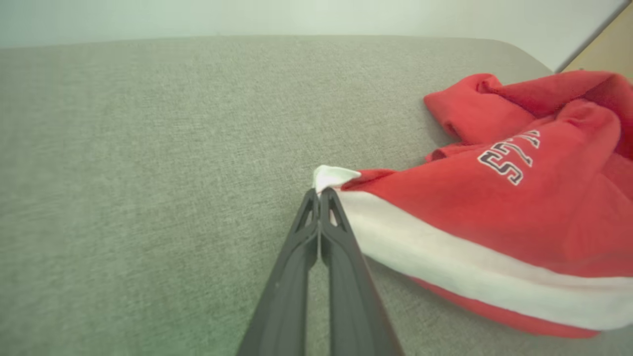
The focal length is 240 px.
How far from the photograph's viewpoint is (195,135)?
0.154 meters

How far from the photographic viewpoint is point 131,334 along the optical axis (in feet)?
0.307

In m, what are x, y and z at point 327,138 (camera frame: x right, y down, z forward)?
(0.007, -0.039, 0.181)

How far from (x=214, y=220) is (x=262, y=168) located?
1.70 inches

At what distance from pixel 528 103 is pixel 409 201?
177 mm

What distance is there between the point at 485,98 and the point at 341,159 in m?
0.148

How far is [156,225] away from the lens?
0.387 ft

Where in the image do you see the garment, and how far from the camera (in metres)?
(494, 213), 0.123 metres

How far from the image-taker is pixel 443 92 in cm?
21.4

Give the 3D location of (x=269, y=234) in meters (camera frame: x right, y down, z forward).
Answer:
(-0.026, 0.025, 0.129)

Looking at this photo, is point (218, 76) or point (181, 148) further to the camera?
point (218, 76)

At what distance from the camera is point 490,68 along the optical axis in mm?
356

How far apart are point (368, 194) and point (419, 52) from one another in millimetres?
315

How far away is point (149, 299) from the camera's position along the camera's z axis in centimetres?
10.1

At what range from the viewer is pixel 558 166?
0.444ft

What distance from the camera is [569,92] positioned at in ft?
0.596

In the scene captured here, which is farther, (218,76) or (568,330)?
(218,76)

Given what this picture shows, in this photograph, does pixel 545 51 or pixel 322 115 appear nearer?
pixel 322 115
